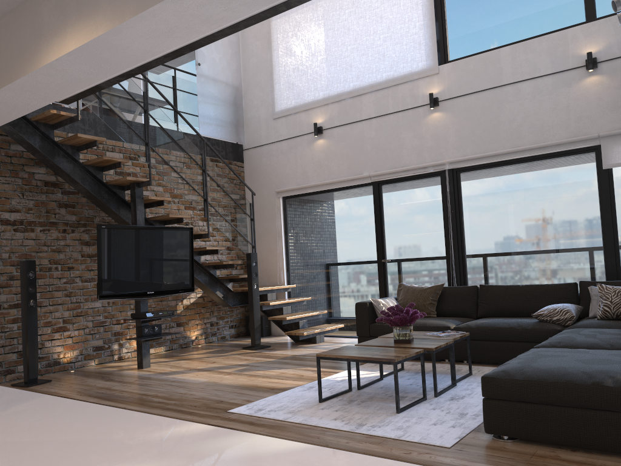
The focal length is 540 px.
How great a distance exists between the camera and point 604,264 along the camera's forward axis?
17.8 feet

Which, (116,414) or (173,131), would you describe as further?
(173,131)

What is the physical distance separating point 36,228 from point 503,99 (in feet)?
17.3

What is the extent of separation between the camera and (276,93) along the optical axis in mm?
7972

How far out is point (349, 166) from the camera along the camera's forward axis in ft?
23.7

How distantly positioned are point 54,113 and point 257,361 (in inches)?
126

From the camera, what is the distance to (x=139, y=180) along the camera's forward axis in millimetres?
5756

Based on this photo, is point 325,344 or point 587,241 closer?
point 587,241

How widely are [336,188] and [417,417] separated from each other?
14.6ft

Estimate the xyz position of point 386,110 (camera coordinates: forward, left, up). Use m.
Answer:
(6.88, -0.97, 1.68)

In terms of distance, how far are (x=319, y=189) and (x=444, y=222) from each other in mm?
1869

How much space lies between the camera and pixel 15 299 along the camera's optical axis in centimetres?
551

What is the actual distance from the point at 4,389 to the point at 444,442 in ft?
7.28

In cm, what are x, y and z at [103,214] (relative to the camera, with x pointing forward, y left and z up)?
(638, 246, 32)

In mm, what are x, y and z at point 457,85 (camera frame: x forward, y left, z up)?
(6314, -1727, 1831)

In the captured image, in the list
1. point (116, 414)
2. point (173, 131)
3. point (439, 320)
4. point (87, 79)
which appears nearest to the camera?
point (116, 414)

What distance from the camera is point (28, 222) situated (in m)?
5.67

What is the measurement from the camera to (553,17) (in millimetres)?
5748

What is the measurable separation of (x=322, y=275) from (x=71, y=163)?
354 centimetres

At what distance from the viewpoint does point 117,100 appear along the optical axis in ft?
18.2

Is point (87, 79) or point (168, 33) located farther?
point (87, 79)

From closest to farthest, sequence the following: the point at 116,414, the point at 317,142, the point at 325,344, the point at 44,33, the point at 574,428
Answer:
the point at 116,414
the point at 574,428
the point at 44,33
the point at 325,344
the point at 317,142

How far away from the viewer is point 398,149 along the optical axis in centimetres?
678
